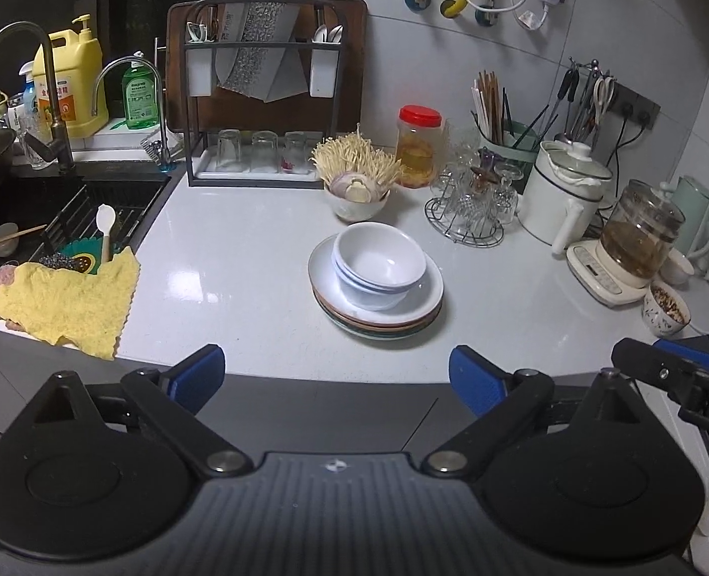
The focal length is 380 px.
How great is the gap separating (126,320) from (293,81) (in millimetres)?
492

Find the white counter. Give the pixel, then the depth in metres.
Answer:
(249, 268), 0.546 metres

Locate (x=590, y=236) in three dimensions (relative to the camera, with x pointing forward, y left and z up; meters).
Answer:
(0.775, -0.574, 0.115)

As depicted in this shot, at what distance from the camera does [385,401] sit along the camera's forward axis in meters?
0.466

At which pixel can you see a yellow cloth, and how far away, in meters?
(67,298), 0.427 meters

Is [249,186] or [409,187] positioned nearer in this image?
[249,186]

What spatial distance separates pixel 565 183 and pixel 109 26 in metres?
1.160

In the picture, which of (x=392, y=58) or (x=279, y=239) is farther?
(x=392, y=58)

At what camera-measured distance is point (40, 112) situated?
2.089 feet

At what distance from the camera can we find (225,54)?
1.740 ft

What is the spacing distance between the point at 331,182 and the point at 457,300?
0.278 meters

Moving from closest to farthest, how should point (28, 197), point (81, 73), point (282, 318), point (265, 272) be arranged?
point (282, 318) → point (265, 272) → point (81, 73) → point (28, 197)

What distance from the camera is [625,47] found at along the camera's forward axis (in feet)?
2.066

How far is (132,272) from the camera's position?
1.630 ft

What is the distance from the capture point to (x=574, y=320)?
565 mm

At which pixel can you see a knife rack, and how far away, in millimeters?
[280, 45], 529 millimeters

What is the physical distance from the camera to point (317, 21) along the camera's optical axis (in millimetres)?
544

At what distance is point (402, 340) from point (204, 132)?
1.945 feet

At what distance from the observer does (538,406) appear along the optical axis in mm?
82

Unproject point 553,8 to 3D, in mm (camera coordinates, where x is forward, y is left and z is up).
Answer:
(590, -473, 627)

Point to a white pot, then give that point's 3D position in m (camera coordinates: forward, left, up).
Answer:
(564, 193), at (0.639, -0.414, 0.177)

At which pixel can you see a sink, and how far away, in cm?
(38, 213), 72.9 cm
